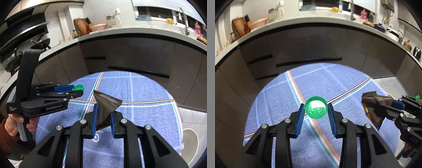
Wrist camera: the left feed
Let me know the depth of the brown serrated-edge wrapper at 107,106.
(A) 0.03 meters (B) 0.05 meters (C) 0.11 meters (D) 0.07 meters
(C) 0.11 meters
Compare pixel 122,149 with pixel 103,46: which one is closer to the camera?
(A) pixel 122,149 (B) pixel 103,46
(A) pixel 122,149
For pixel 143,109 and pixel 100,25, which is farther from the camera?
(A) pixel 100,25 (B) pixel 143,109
(A) pixel 100,25
